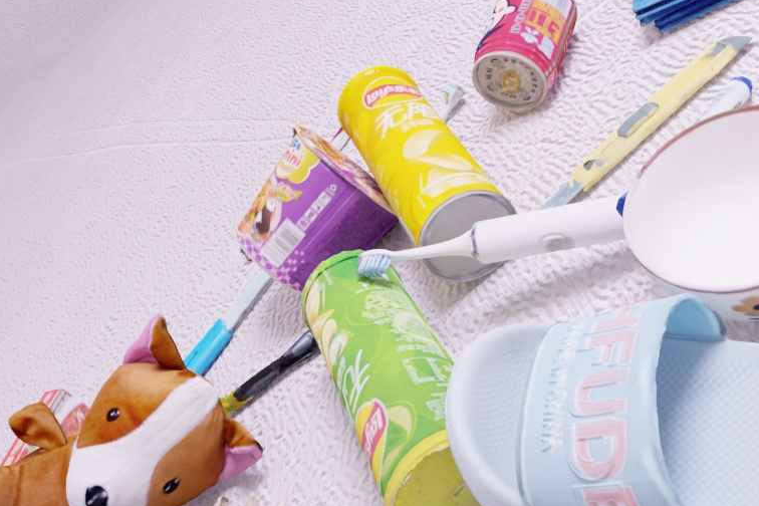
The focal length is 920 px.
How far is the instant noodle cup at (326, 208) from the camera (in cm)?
71.4
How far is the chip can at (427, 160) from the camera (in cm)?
67.4
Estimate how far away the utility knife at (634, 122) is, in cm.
60.5
